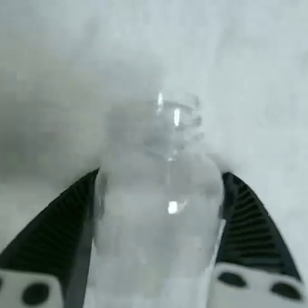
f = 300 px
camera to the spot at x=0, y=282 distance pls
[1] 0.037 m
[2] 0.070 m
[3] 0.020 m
[2] 0.070 m

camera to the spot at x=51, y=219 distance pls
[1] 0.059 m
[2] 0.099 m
[2] 0.099 m

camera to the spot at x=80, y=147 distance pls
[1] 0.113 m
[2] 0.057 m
[1] 0.113 m

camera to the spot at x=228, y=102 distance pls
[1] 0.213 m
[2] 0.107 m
[2] 0.107 m

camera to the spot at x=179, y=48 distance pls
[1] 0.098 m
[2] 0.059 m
[1] 0.098 m

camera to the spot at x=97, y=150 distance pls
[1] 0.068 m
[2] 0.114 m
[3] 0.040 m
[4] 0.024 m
[2] 0.114 m

